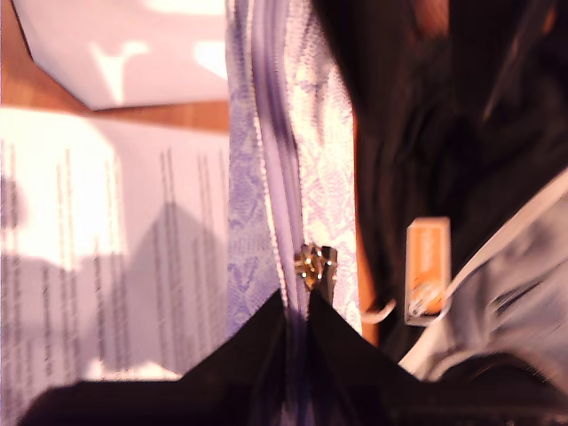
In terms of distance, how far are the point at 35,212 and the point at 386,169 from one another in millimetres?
293

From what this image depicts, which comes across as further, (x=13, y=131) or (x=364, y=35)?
(x=13, y=131)

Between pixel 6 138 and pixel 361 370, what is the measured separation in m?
0.215

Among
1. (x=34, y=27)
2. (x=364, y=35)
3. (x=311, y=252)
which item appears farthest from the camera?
(x=34, y=27)

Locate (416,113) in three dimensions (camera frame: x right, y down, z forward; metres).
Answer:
(0.128, -0.103, 0.406)

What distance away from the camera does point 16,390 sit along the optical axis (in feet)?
0.627

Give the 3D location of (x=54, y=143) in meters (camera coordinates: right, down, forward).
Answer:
(-0.129, -0.039, 0.221)

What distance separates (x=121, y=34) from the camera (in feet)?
0.845

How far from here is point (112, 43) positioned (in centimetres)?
25.2

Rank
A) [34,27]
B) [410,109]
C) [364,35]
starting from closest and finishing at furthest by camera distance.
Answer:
1. [364,35]
2. [34,27]
3. [410,109]

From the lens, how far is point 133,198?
0.244 meters

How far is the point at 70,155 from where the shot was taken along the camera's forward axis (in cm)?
22.5

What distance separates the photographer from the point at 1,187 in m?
0.202

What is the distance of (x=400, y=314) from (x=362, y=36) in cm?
31.3

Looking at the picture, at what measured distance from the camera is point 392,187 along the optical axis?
0.395 metres

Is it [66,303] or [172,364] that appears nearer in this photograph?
[66,303]

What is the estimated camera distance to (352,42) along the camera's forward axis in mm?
82

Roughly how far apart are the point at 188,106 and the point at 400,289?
236 millimetres

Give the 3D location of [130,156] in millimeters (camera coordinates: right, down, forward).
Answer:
(-98, -36, 247)

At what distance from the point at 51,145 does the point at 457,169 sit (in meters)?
0.371

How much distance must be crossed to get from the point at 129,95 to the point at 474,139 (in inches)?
12.94

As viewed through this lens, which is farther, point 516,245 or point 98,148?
point 516,245

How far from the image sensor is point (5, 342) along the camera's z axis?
7.56 inches
